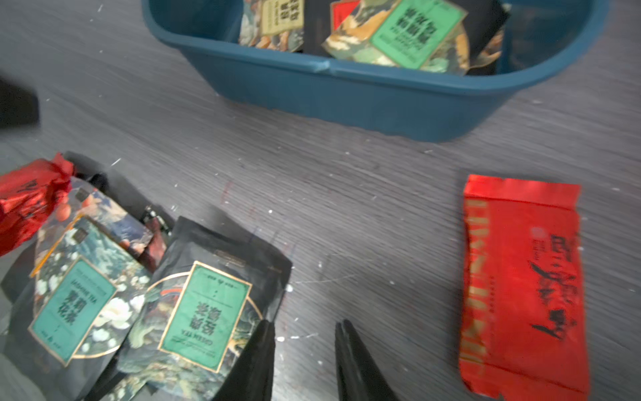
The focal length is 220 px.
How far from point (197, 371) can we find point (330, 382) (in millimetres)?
75

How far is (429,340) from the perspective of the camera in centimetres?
12.4

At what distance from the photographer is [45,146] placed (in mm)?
217

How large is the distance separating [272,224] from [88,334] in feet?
0.40

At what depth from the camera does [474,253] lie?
121 millimetres

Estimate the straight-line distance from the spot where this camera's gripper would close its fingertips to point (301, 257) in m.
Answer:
0.06

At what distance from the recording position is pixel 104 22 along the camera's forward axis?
0.25 meters

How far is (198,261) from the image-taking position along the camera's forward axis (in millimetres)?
133

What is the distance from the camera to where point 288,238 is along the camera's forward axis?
6.01 inches

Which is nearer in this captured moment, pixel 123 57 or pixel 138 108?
pixel 138 108

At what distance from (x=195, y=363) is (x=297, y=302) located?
63mm

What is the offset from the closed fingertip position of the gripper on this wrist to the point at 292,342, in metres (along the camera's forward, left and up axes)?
(0.041, 0.011, -0.029)

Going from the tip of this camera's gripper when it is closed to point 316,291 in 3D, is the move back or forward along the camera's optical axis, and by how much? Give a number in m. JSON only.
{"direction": "forward", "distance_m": 0.046}

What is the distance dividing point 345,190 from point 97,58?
296mm

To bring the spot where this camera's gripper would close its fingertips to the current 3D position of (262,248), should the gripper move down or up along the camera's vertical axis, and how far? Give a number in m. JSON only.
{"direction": "up", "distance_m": 0.021}

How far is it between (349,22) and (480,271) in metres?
0.15

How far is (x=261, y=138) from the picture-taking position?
177 mm

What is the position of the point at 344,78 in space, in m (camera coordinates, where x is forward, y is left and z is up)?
(0.110, -0.017, 0.056)

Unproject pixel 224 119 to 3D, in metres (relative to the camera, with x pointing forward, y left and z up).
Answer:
(0.187, 0.071, 0.064)

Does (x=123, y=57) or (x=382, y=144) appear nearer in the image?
(x=382, y=144)

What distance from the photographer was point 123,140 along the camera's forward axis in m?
0.20

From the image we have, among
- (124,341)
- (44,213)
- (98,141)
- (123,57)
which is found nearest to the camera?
(124,341)

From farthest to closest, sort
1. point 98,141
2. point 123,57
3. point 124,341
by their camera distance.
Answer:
point 123,57 → point 98,141 → point 124,341

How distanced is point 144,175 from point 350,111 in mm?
172

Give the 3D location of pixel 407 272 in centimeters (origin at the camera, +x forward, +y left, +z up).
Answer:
(13.5, -5.9, -4.0)

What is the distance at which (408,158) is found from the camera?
0.15 metres
